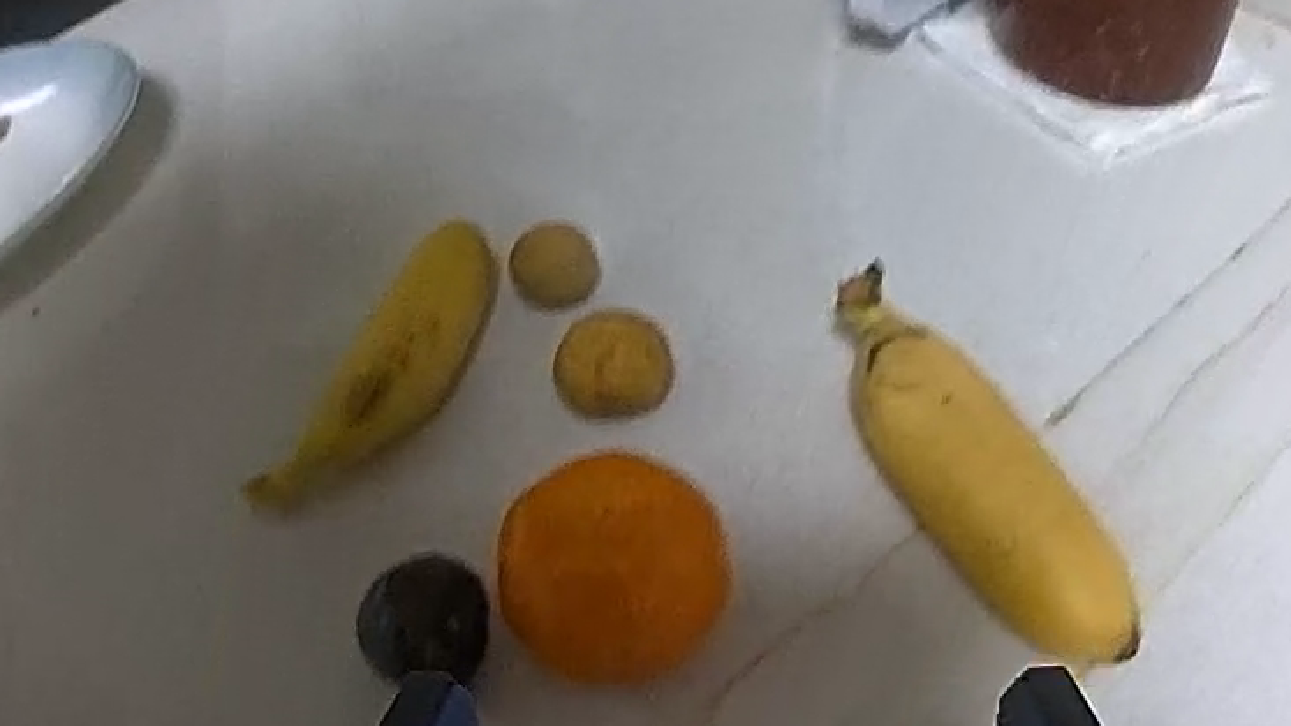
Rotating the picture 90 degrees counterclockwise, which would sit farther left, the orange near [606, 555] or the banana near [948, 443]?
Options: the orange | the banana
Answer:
the banana
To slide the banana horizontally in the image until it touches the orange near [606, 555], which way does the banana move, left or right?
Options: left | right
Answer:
left
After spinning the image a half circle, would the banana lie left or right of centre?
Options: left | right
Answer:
left
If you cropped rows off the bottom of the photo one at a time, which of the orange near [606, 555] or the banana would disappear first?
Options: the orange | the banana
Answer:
the orange
